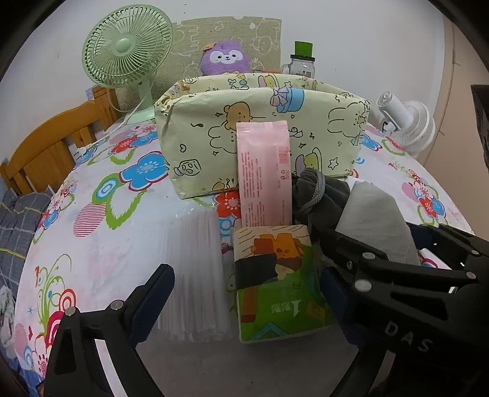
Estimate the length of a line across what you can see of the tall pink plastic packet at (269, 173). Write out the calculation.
Physical span ≈ 3.8 cm
Opposite edges: (238, 175), (290, 172)
Span in pixels = √((290 - 238)² + (175 - 172)²) = 52 px
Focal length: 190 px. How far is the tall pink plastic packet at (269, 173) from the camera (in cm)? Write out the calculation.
Depth = focal length × physical span / span in pixels = 190 × 3.8 / 52 = 13.9 cm
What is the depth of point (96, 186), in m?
0.204
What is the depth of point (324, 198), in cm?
13.4
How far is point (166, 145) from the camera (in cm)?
12.8
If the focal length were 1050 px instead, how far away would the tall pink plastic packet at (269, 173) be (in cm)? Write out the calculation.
Depth = focal length × physical span / span in pixels = 1050 × 3.8 / 52 = 76.7 cm
